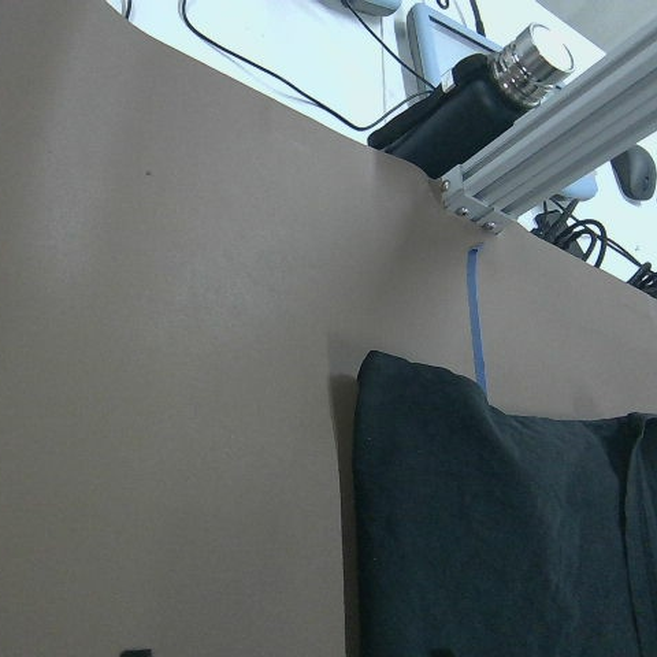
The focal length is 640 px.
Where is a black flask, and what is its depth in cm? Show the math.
Pixel: (486, 89)
Edge pixels: (449, 73), (498, 134)
Size in pixels = sqrt((498 - 449)^2 + (134 - 73)^2) = 78 px
Actual size ≈ 6.2 cm
Distance from the camera = focal length * actual size / size in pixels = 640 * 6.2 / 78 = 50.9 cm
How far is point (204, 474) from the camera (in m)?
0.337
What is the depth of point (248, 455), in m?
0.355
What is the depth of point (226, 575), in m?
0.322
